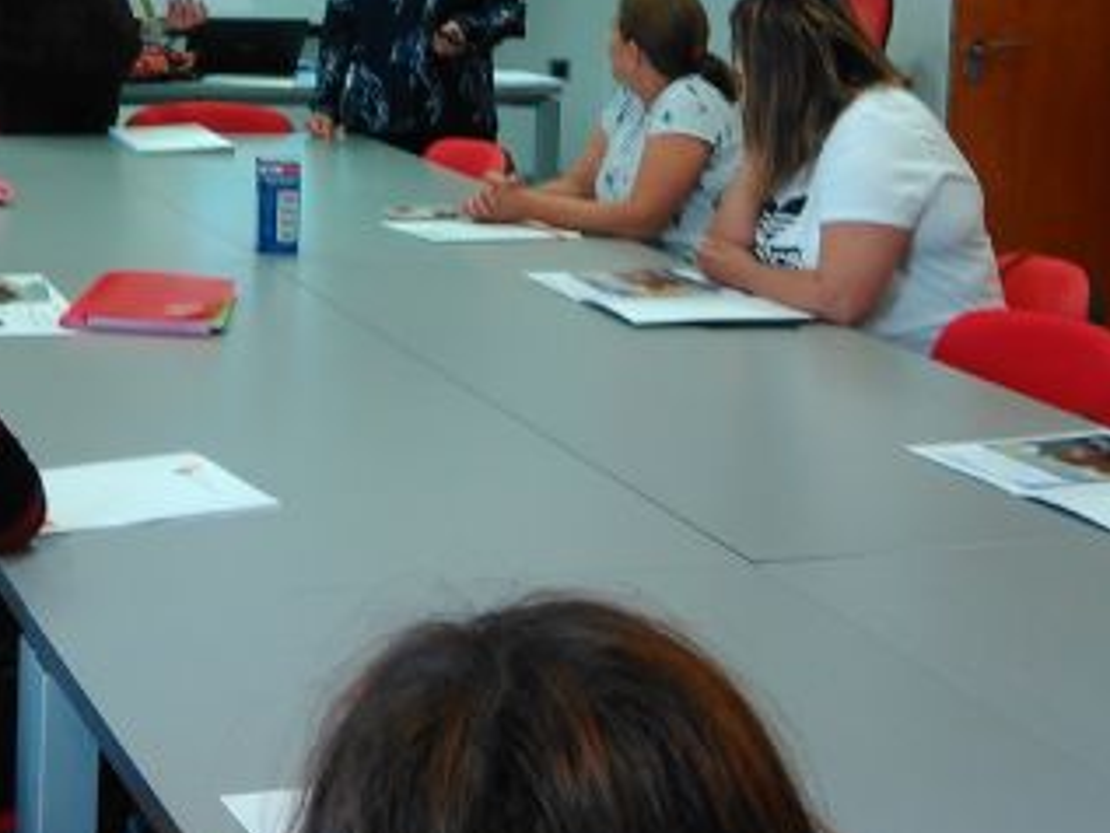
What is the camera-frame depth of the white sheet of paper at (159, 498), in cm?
243.9
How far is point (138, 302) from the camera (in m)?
3.346
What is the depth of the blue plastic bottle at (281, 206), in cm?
392.4
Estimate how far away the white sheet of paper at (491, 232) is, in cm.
422.7
